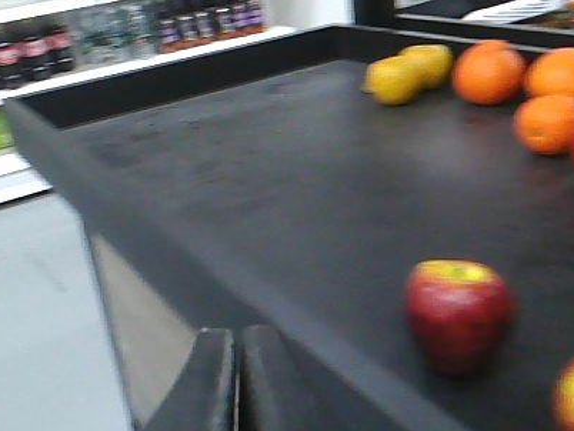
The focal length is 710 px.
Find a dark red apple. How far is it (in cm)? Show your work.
Location: (459, 304)
Edge pixels: (460, 260), (460, 376)
Span in pixels = 376 - 260 = 116 px
Actual span ≈ 8.5 cm
Distance from the camera = focal length * actual span / span in pixels = 710 * 8.5 / 116 = 52.0 cm
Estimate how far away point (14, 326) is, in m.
1.988
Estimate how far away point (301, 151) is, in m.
1.021
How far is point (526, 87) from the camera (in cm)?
111.7
